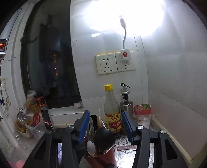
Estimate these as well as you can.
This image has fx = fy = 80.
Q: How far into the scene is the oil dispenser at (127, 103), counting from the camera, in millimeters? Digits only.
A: 318
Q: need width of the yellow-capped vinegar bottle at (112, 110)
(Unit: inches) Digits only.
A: 2.5
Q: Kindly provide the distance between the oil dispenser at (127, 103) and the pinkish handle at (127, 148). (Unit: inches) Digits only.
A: 7.6
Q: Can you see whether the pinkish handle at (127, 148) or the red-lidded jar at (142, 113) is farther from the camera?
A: red-lidded jar
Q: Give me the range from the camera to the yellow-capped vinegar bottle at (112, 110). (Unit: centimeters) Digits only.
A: 30.7
